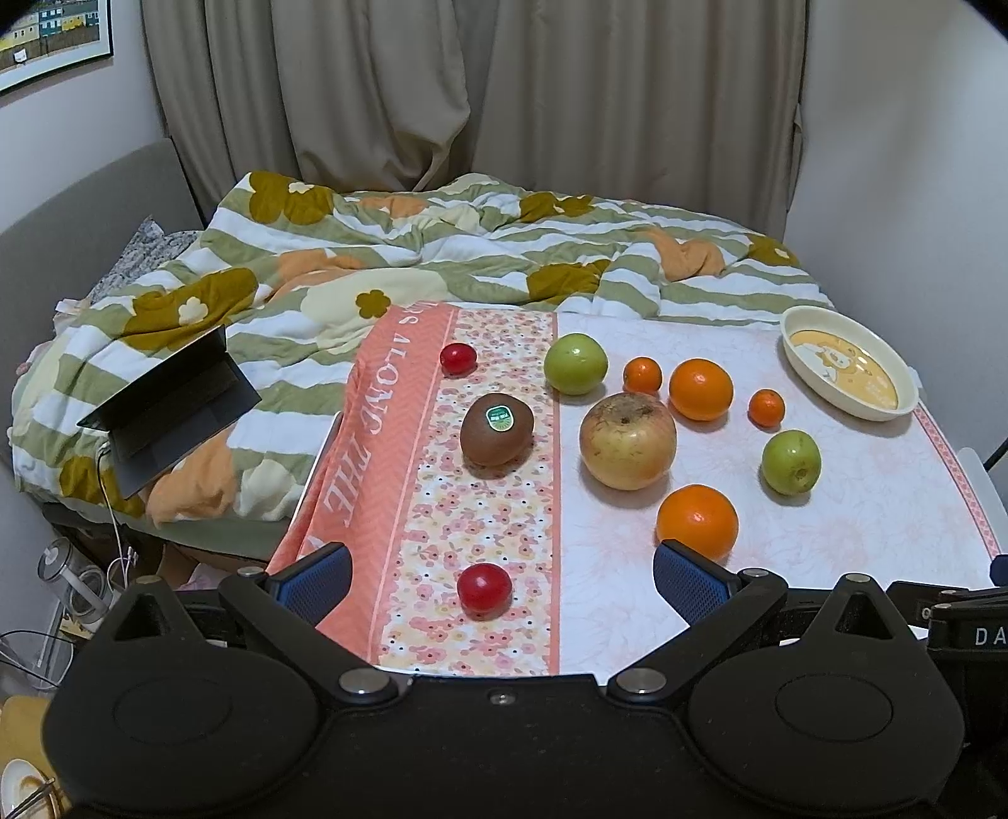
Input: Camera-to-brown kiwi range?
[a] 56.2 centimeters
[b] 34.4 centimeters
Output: b
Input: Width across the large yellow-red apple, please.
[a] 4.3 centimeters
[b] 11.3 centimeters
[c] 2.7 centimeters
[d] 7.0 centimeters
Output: d
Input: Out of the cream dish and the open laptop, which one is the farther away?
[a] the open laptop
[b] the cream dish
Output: a
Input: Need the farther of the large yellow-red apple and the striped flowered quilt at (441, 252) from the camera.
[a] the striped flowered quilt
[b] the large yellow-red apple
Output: a
